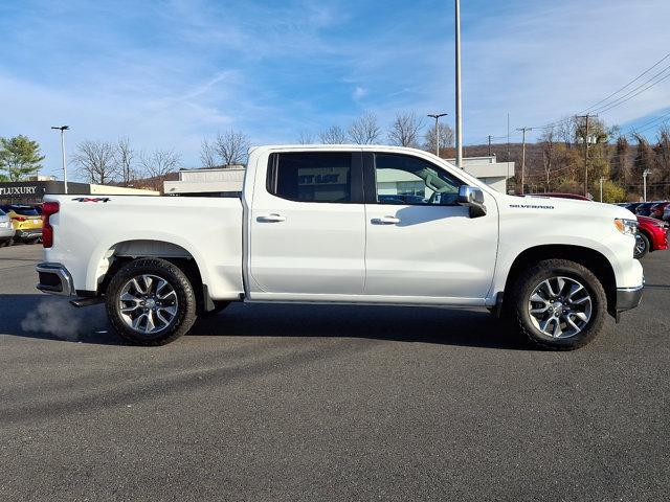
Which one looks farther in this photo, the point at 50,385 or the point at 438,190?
the point at 438,190

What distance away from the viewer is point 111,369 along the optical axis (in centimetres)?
494

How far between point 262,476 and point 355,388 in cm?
147

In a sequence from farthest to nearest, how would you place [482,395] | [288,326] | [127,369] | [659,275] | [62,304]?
[659,275] > [62,304] > [288,326] > [127,369] > [482,395]

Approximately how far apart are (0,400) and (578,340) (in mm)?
5015

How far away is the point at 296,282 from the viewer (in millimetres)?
5496

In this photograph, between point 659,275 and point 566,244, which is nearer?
point 566,244

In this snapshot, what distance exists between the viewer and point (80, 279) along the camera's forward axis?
5.65 m

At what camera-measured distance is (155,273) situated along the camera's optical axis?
18.4ft

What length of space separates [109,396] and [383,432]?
2166 millimetres

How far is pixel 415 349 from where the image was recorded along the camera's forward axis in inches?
216

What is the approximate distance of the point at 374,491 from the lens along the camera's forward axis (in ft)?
9.40

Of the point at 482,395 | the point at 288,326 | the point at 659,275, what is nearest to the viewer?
the point at 482,395

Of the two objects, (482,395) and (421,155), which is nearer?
(482,395)

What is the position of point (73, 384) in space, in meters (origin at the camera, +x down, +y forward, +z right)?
(1.11, 4.56, -2.16)

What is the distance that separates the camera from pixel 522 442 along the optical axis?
3.40 meters

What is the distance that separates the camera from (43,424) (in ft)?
12.3

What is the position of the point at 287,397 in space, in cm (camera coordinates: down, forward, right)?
(112, 419, -36)

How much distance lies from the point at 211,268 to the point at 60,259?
1.58 metres

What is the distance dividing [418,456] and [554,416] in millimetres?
1171

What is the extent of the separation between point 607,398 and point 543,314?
1.32m

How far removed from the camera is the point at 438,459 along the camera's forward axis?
3189mm

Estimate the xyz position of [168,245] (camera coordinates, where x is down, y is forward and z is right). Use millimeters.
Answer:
(-60, 5738, -1740)
